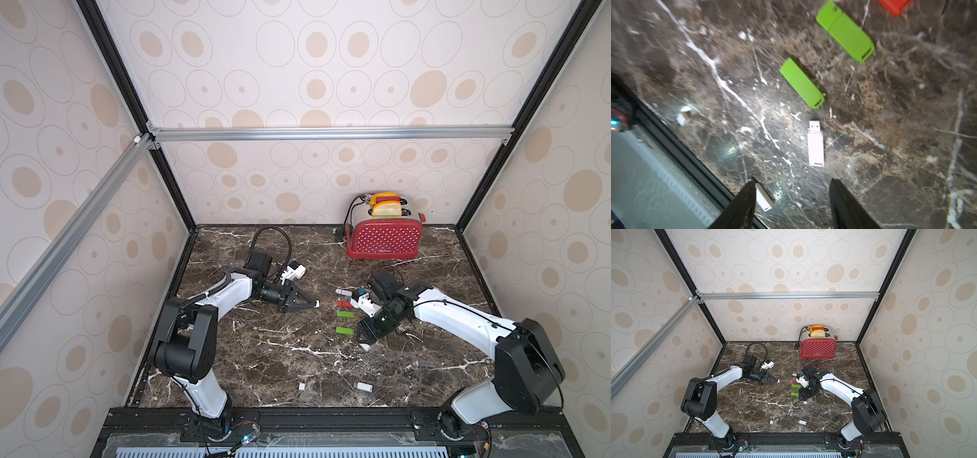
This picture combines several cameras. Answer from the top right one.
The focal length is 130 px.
What's the range from the camera to the green drive located at (801, 83)?
[a] 7.2 cm
[b] 13.8 cm

b

Find the distance between the surface at (733, 66) and the camera.
[a] 17.1 cm
[b] 4.3 cm
[c] 8.6 cm
[d] 2.1 cm

a

Guess how far the surface at (789, 148) is from the lens.
[a] 4.2 cm
[b] 2.0 cm
[c] 17.3 cm
[d] 8.5 cm

c

Compute the depth of the surface at (915, 26) in camera coordinates.
[a] 18.2 cm
[b] 30.8 cm
[c] 6.4 cm
[d] 10.8 cm

d

Along the viewing direction, how far away is the surface at (936, 211)?
[a] 6.7 cm
[b] 54.0 cm
[c] 13.4 cm
[d] 26.9 cm

c

How far does the surface at (943, 194) lie from the point of view of this shot?
[a] 38.8 cm
[b] 7.4 cm
[c] 12.9 cm
[d] 22.3 cm

c

If I'm looking through this camera, how far away is the surface at (831, 108)?
[a] 14.4 cm
[b] 25.1 cm
[c] 76.2 cm
[d] 43.7 cm

a

Does the surface at (841, 204) fall at a range of less than 10 cm from the camera?
[a] No
[b] Yes

b

